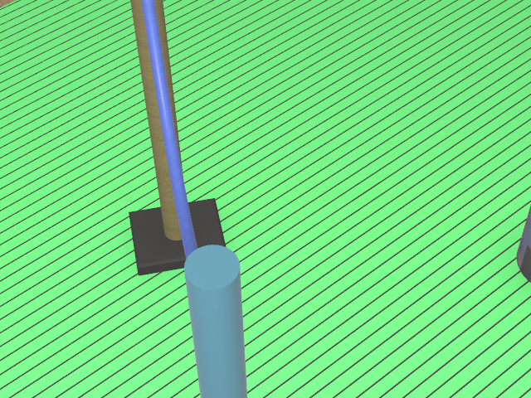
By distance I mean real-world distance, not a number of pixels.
Measure how far the spot at pixel (187, 281) and the spot at pixel (265, 277) are from each other. Straight line: 43.9 centimetres.
Need depth of the spot at pixel (494, 354) from the camera. Somewhere near 80.5 centimetres.
How far apart, point to point, are the spot at pixel (78, 178) and the spot at pixel (203, 339)? approx 51.8 centimetres
Is the spot at pixel (203, 339) more in the foreground than the spot at pixel (78, 178)? Reply YES or NO. YES
